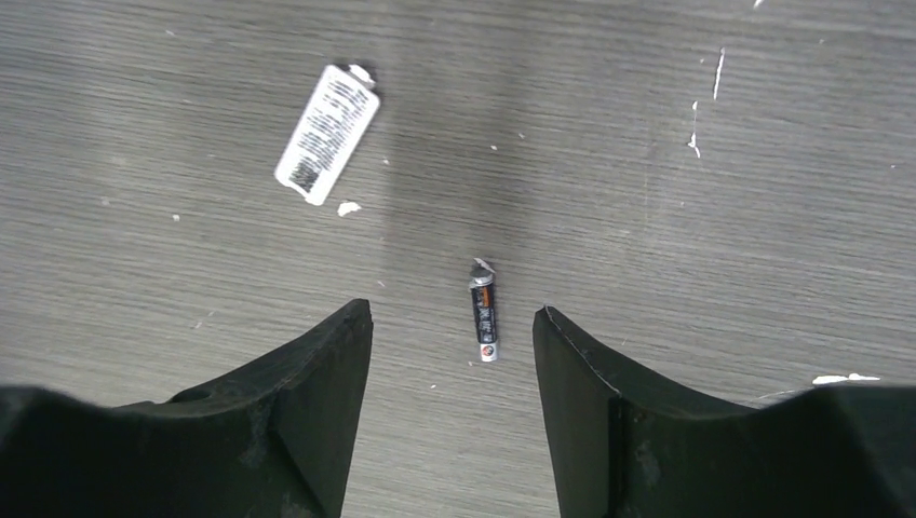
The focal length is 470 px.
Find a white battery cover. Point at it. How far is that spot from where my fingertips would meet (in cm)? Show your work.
Where the fingertips would meet: pixel (451, 313), depth ~ 14.9 cm
White battery cover: pixel (327, 134), depth ~ 18.7 cm
Forward = object depth - fingertip depth = 18.7 - 14.9 = 3.8 cm
Right of the fingertips ~ -5.0 cm
Down from the fingertips ~ -6.8 cm
Total distance = sqrt(forward**2 + right**2 + down**2) = sqrt(3.8**2 + (-5.0)**2 + (-6.8)**2) = 9.3 cm
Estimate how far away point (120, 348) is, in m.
0.244
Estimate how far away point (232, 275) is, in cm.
22.1
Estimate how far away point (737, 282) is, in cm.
19.6
